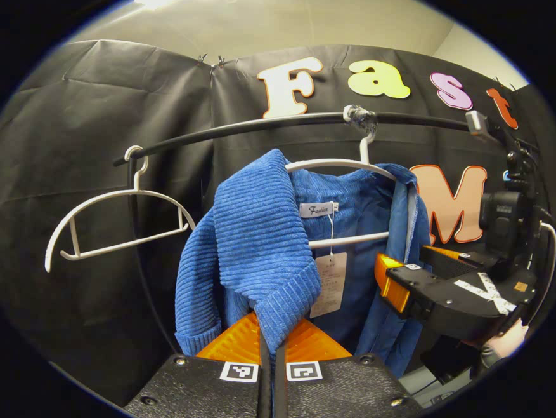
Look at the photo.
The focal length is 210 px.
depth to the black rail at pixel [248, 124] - 23.2 centimeters
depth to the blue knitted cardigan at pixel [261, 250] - 10.6 centimeters
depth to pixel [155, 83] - 48.6 centimeters
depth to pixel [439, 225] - 47.2 centimeters
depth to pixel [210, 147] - 74.0 centimeters
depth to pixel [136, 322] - 35.9 centimeters
